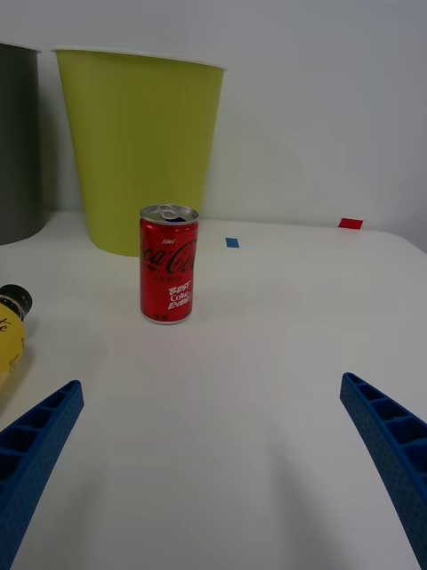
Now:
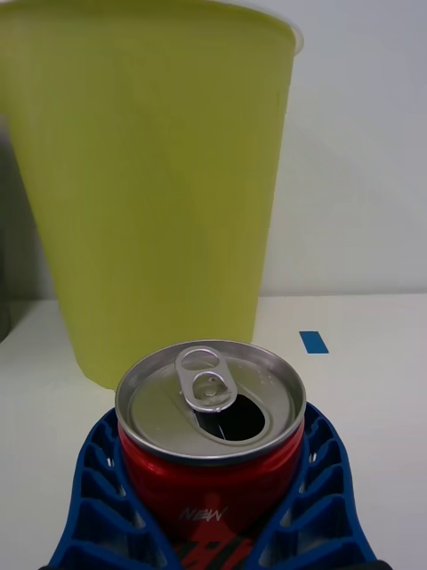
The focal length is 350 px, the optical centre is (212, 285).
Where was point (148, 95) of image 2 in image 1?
[144, 98]
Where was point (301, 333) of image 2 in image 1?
[226, 238]
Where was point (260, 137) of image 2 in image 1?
[199, 119]
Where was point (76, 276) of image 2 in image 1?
[100, 185]
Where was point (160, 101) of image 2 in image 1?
[149, 101]
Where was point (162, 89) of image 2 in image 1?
[150, 96]
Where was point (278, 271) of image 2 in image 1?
[220, 203]
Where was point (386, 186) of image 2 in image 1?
[291, 151]
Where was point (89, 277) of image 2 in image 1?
[107, 186]
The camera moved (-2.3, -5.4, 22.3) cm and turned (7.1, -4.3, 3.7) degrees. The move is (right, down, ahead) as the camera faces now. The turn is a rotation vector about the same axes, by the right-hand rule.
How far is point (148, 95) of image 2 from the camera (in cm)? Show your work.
Same point in image 1: (144, 98)
Lens distortion: small
With the camera's turn undone = (144, 98) rotated by (-7.1, 4.3, -3.7) degrees = (164, 156)
Disparity in y = 156 − 95 = 61 px
Pixels from centre = 156 − 285 = -129 px
Depth = (focal length × move down − pixels from centre × move ahead) / disparity = (350 × (-5.4) − (-129) × 22.3) / 61 = (-1890 − (-2876.7)) / 61 = 986.7 / 61 = 16.2 cm
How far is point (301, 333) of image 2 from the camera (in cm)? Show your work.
Same point in image 1: (226, 238)
Lens distortion: small
With the camera's turn undone = (226, 238) rotated by (-7.1, 4.3, -3.7) degrees = (251, 280)
Disparity in y = 280 − 333 = -53 px
Pixels from centre = 280 − 285 = -5 px
Depth = (focal length × move down − pixels from centre × move ahead) / disparity = (350 × (-5.4) − (-5) × 22.3) / (-53) = (-1890 − (-111.5)) / (-53) = -1778.5 / (-53) = 33.6 cm
